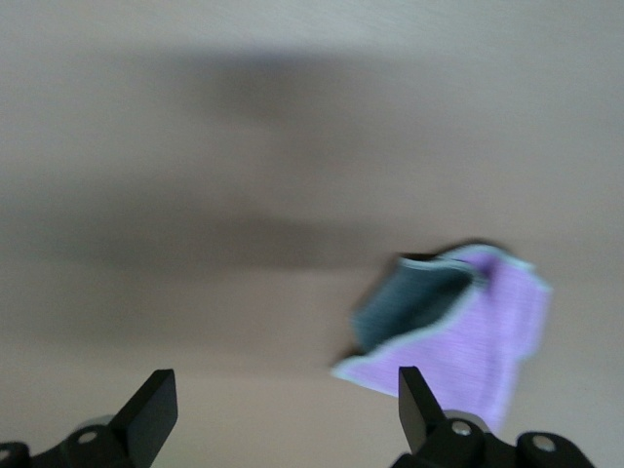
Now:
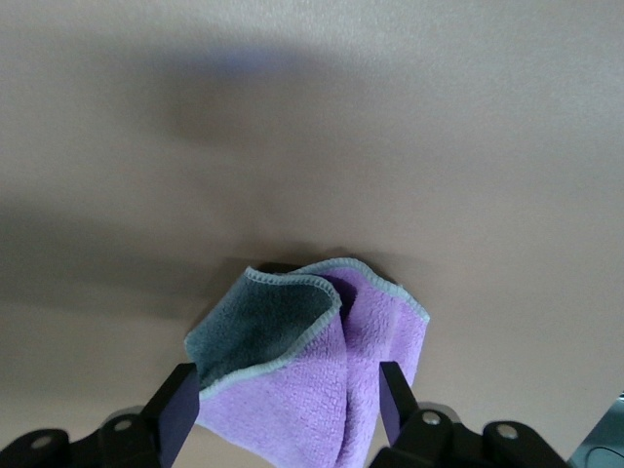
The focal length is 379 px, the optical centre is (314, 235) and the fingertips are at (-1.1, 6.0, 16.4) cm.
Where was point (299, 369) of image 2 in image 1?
[454, 329]
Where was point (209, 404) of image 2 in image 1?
[379, 365]
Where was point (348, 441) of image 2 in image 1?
[494, 386]
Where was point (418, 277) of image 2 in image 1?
[535, 252]
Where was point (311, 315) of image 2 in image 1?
[454, 290]
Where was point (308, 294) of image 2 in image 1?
[454, 275]
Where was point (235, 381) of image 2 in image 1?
[397, 345]
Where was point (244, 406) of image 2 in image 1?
[409, 363]
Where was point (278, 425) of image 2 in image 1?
[439, 375]
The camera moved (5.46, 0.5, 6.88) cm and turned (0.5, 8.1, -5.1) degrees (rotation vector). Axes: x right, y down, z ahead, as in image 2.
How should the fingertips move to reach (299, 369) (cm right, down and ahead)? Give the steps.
Match in image 1: (454, 329)
Lens distortion: small
Corrected for the turn = (454, 329) rotated by (-0.5, -8.1, 5.1) degrees = (388, 338)
Shift in x = 388 - 299 = 89 px
Pixels from centre = 388 - 314 = 74 px
Depth = (focal length * move right - pixels from centre * move ahead) / shift = (379 * 5.46 - 74 * 6.88) / 89 = (2069.34 - 509.12) / 89 = 1560.22 / 89 = 17.5 cm
Right of the camera = (x - centre x) * depth / focal length = (299 - 314) * 17.5 / 379 = -0.7 cm
Down from the camera = (y - centre y) * depth / focal length = (369 - 235) * 17.5 / 379 = 6.2 cm
Offset = (right, down, depth) - fingertips = (-0.7, 6.2, 17.5) - (-1.1, 6.0, 16.4) = (0.4, 0.2, 1.1) cm
Between the fingers? maybe
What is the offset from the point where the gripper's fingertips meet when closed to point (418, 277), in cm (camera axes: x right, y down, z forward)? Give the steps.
Match in image 1: (535, 252)
Lens distortion: small
Corrected for the turn = (535, 252) rotated by (-0.5, -8.1, 5.1) degrees = (466, 270)
Shift in x = 466 - 418 = 48 px
Pixels from centre = 466 - 314 = 152 px
Depth = (focal length * move right - pixels from centre * move ahead) / shift = (379 * 5.46 - 152 * 6.88) / 48 = (2069.34 - 1045.76) / 48 = 1023.58 / 48 = 21.3 cm
Right of the camera = (x - centre x) * depth / focal length = (418 - 314) * 21.3 / 379 = 5.8 cm
Down from the camera = (y - centre y) * depth / focal length = (277 - 235) * 21.3 / 379 = 2.4 cm
Offset = (right, down, depth) - fingertips = (5.8, 2.4, 21.3) - (-1.1, 6.0, 16.4) = (6.9, -3.6, 4.9) cm
Between the fingers? no
